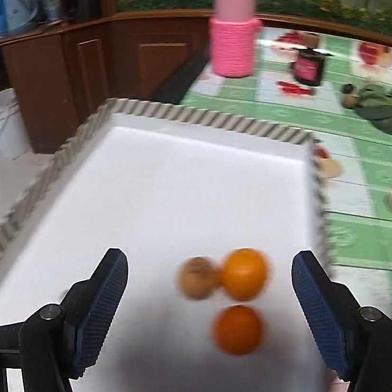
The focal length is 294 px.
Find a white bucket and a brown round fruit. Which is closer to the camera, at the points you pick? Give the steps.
White bucket: pixel (3, 121), depth ≈ 139.5 cm
Brown round fruit: pixel (197, 277), depth ≈ 17.4 cm
Comparison: 17.4 < 139.5
Closer: brown round fruit
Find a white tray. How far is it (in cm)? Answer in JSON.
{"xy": [174, 169], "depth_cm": 28.1}
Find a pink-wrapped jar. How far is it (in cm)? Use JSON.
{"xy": [232, 36], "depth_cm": 43.4}
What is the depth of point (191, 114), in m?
0.303
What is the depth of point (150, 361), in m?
0.151
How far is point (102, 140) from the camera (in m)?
0.301
